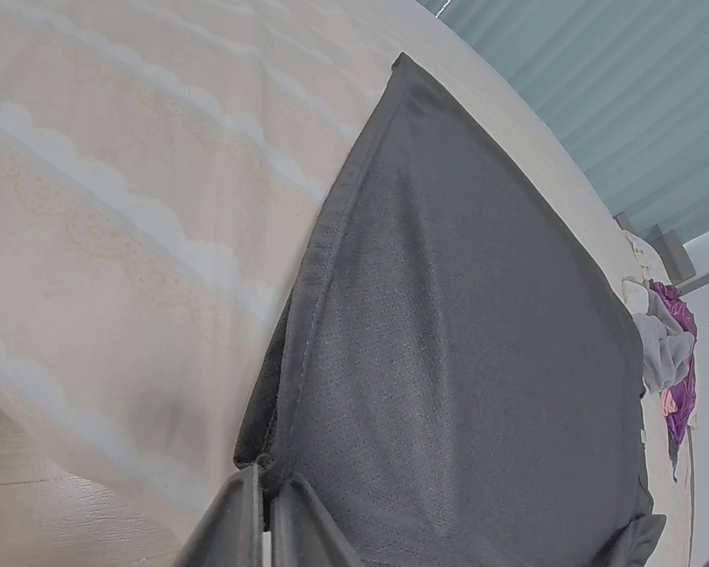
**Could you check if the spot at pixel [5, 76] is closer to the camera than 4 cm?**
No.

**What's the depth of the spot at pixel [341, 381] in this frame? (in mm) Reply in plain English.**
The spot at pixel [341, 381] is at a depth of 129 mm.

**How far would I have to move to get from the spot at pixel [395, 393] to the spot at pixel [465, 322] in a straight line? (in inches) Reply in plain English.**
Measured in 3D, the distance from the spot at pixel [395, 393] to the spot at pixel [465, 322] is 3.0 in.

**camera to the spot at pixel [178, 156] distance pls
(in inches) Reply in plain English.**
Seen from the camera, the spot at pixel [178, 156] lies at a depth of 5.0 in.

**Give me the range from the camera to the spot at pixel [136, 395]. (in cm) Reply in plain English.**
The spot at pixel [136, 395] sits 8.7 cm from the camera.

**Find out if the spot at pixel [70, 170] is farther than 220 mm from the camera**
No.

